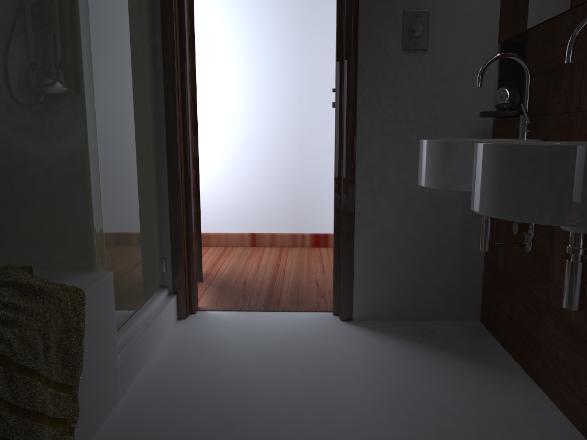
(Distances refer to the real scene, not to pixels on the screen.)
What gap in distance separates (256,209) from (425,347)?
6.92 ft

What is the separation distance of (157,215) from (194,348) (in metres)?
0.63

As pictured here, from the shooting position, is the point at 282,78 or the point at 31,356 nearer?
the point at 31,356

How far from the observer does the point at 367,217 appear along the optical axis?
2356 millimetres

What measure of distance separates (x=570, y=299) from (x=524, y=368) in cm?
80

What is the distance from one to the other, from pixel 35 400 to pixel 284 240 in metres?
2.95

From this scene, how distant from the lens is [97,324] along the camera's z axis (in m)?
1.53

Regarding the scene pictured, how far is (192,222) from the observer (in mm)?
2462

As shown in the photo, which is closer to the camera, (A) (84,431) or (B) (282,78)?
(A) (84,431)

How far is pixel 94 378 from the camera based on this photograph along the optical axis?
1.51 meters

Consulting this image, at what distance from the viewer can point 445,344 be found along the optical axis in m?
2.17

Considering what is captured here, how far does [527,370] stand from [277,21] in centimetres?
290

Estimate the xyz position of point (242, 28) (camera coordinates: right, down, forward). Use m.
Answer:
(-0.38, -1.41, 3.75)

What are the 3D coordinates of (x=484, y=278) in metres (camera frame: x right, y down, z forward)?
(0.89, 0.27, 2.37)

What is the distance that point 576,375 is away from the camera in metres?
1.55

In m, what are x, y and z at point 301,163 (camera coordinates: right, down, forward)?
(0.06, -0.43, 3.90)

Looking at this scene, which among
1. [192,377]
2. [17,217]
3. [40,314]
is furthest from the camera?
[192,377]

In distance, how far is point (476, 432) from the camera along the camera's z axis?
5.03ft

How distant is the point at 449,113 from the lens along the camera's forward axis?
226 centimetres

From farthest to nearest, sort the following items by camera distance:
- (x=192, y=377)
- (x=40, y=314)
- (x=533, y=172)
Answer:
(x=192, y=377) > (x=40, y=314) > (x=533, y=172)

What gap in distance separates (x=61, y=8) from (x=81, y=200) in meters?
0.58

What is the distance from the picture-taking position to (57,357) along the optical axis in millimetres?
1235

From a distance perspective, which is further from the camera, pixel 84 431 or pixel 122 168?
pixel 122 168
